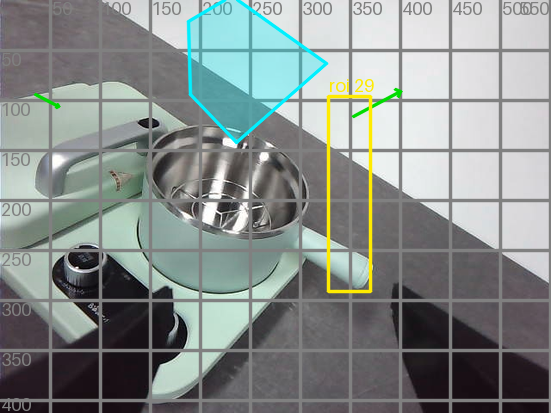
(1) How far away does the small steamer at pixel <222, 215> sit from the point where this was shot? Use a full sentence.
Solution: From where the picture was taken, the small steamer at pixel <222, 215> is about 39.8 cm away.
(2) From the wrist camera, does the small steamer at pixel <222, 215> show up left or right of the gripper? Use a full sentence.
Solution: The side of the gripper that the small steamer at pixel <222, 215> is on is the left.
